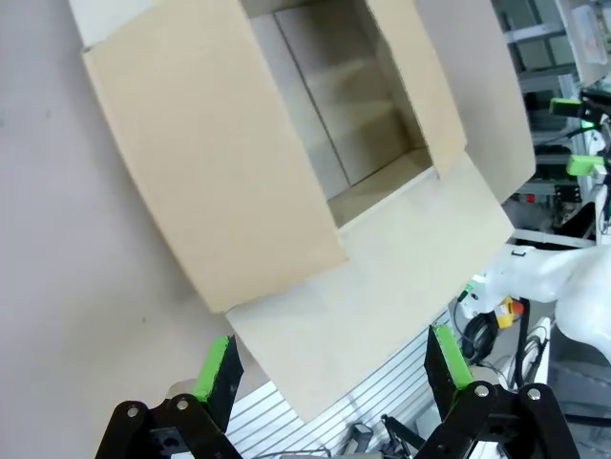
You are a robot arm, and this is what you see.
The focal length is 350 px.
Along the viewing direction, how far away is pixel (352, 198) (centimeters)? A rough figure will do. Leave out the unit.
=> 40
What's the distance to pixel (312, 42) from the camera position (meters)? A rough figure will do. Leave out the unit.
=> 0.40
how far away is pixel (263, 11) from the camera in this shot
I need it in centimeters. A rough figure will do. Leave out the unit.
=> 36
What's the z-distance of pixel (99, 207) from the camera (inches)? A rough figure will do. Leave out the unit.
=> 13
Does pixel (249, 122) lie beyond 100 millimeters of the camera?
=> yes
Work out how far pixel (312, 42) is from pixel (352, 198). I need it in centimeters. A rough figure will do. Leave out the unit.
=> 21
